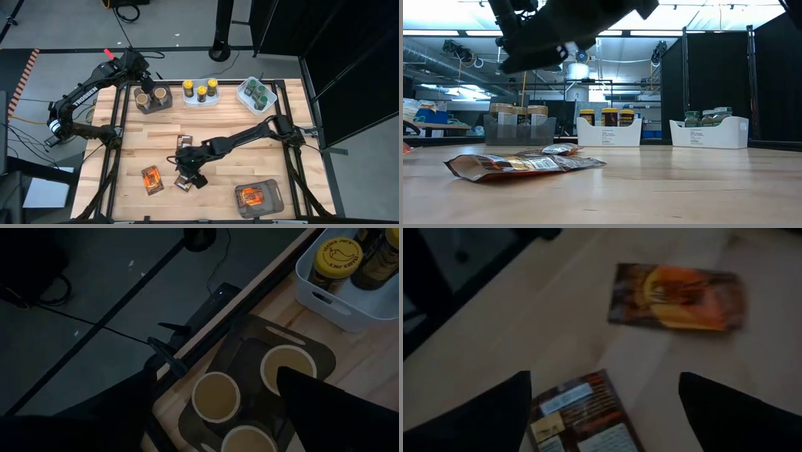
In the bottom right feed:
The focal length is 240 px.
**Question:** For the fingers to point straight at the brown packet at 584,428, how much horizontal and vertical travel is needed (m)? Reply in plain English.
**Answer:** 0.012m left and 0.071m down, roughly.

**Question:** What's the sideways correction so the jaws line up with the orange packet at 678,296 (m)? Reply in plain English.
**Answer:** Roughly 0.080m right.

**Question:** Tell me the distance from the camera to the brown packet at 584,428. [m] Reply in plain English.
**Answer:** Looks like 0.182m.

